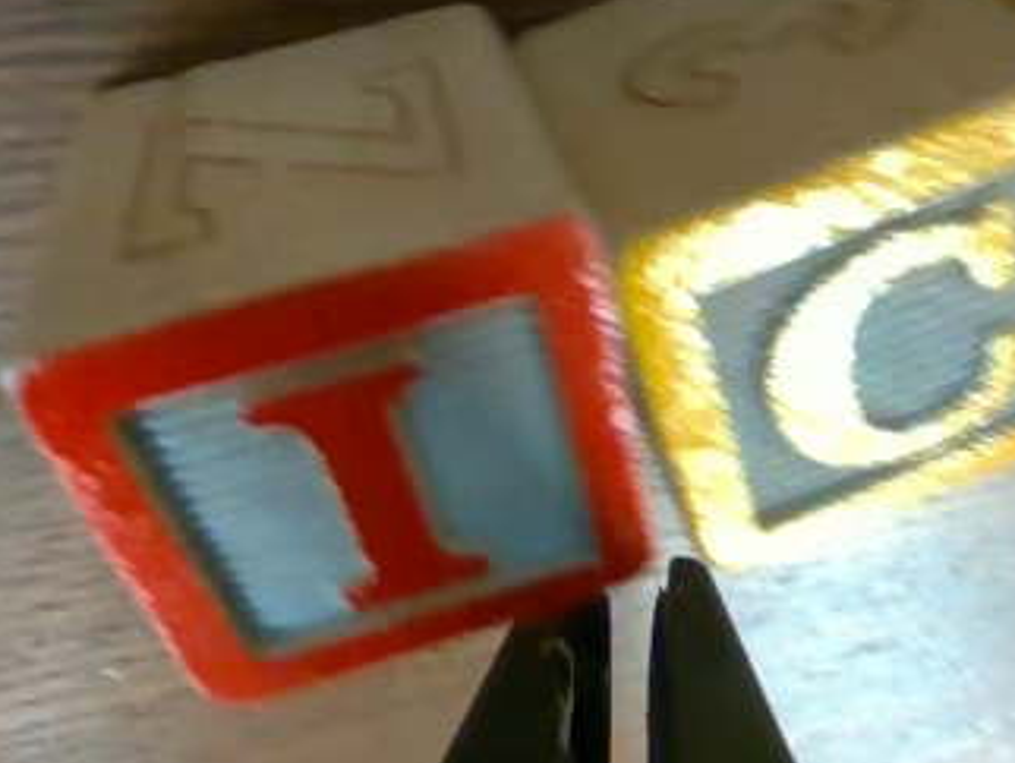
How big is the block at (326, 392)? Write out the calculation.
Actual size: about 4.1 cm
Edge pixels: (228, 63), (403, 649)
Size in the image = sqrt((403 - 228)^2 + (649 - 63)^2) = 612 px
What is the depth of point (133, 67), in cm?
7.1
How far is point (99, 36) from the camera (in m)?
0.070
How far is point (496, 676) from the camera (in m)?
0.077
